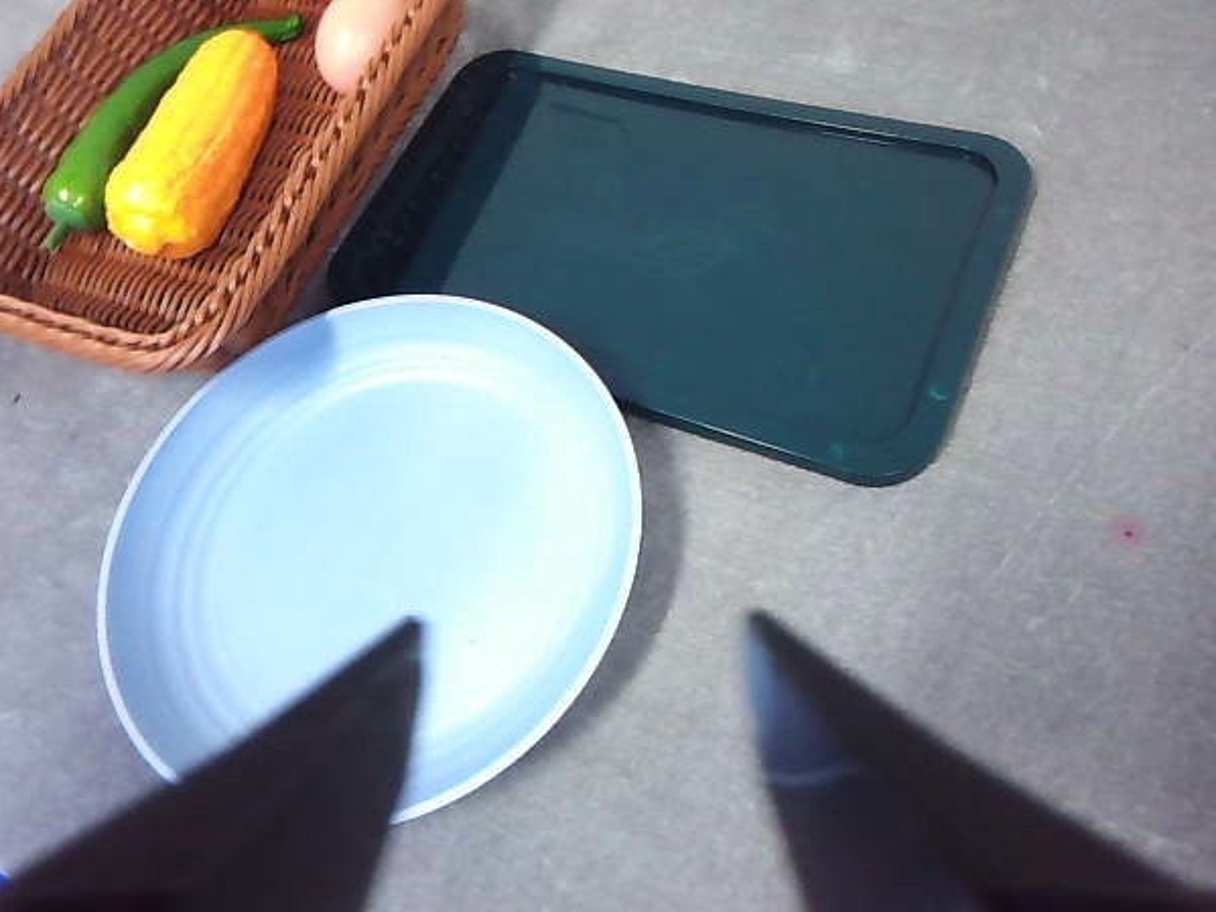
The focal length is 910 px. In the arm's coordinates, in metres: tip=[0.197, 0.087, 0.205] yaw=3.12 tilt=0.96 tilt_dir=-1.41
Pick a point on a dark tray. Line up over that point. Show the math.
Dark tray: pixel (699, 250)
Where the gripper would land: (727, 845)
Error right in the image ≈ 0.007 m (as if seen from straight overhead; perspective puts the point's pixel left of the landing spot)
Error up in the image ≈ 0.219 m
Image right, in the arm's axes = (cos(yaw), sin(yaw)) = (cos(3.12), sin(3.12)) = (-1.000, 0.022)
Image up, in the arm's axes = (-sin(yaw), cos(yaw)) = (-0.022, -1.000)
Move = error right * image right + error up * image up = 0.007 * (-1.000, 0.022) + 0.219 * (-0.022, -1.000) = (-0.012, -0.219) m
New position = tip + move = (0.197, 0.087) + (-0.012, -0.219) = (0.185, -0.132) m
Length of the move = sqrt((-0.012)^2 + (-0.219)^2) = 0.219 m
Lined up before moving (within 0.02 m)? 0.219 >= 0.02, so no
